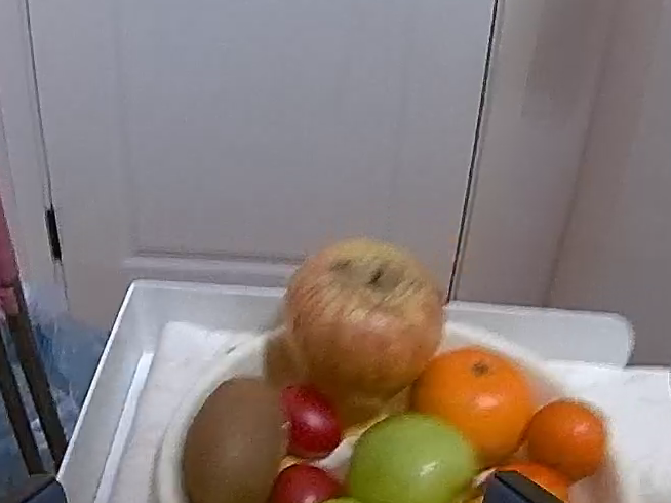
**Confirm or deny: the large russet apple at (362, 307) is wider than 37 millimeters.**
Yes.

**I'd like to know the distance between the kiwi at (236, 432) and the large russet apple at (362, 307). I need it in mm. Number only.**
71

